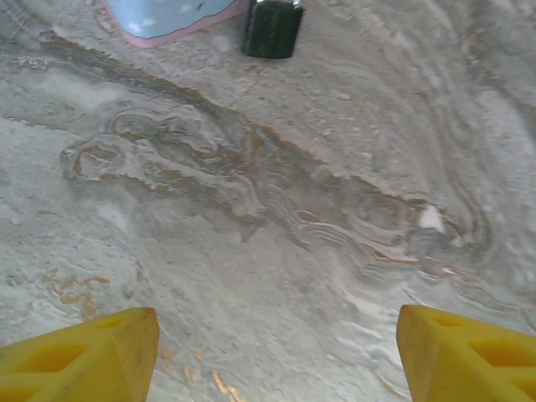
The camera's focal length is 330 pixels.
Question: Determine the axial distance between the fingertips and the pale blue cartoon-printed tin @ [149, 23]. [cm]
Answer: Still 11.1 cm.

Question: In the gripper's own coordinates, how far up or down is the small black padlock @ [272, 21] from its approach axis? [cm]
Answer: It's 8.4 cm up.

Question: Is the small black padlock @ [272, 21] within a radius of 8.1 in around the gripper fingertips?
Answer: Yes.

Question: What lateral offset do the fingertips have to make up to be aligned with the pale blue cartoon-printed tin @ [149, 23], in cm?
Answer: Probably 6.2 cm to the left.

